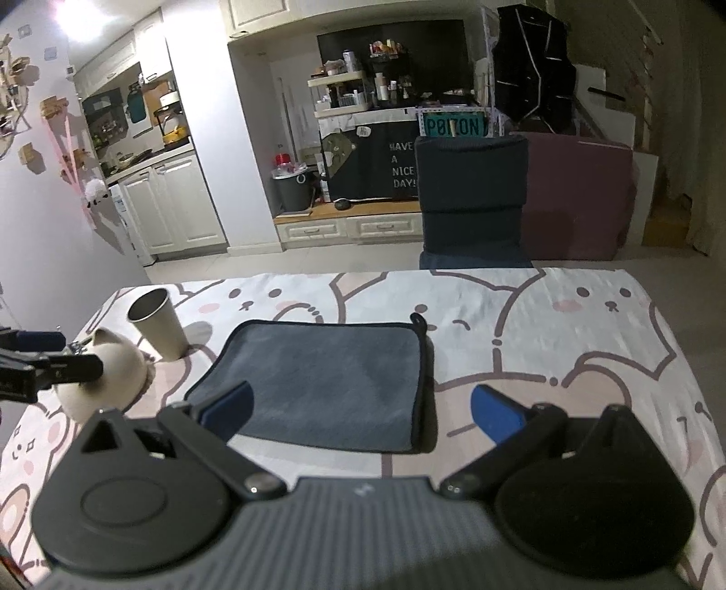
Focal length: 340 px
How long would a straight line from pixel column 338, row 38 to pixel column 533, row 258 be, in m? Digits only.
1.87
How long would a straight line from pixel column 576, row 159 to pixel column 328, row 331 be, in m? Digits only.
1.65
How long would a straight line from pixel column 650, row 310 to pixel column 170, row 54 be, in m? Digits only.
2.57
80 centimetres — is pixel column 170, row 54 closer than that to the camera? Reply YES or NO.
NO
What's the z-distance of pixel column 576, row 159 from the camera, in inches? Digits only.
54
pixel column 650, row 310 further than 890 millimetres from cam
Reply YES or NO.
NO
